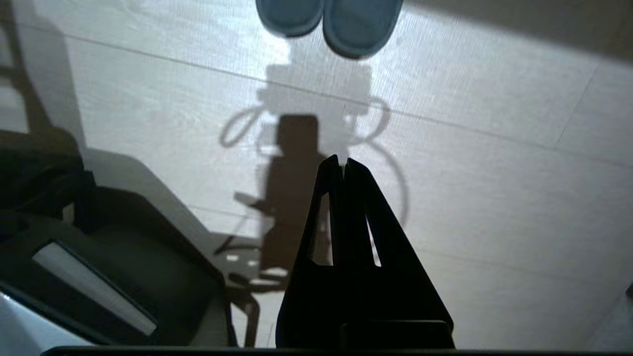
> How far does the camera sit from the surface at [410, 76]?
39.3 centimetres, roughly.
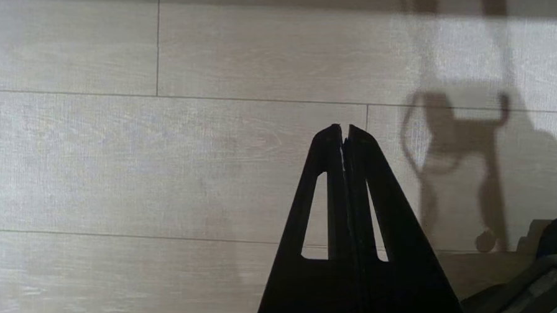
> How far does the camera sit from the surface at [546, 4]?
50.2 centimetres, roughly.
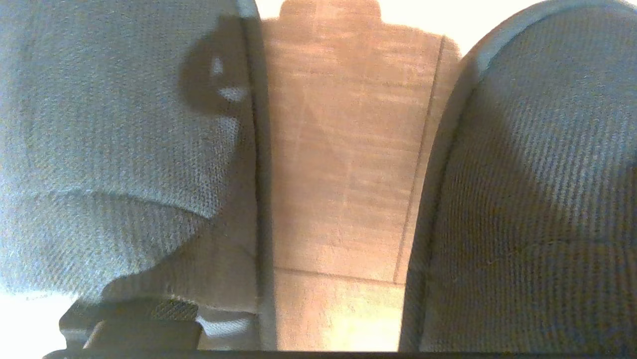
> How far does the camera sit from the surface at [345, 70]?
12.7 centimetres, roughly.
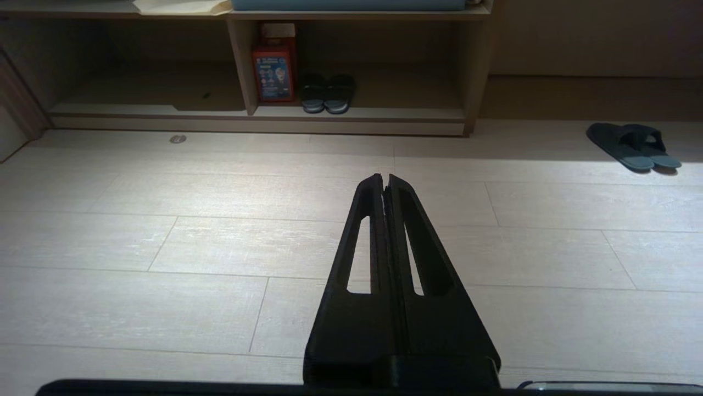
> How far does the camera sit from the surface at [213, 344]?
75.9 centimetres, roughly.
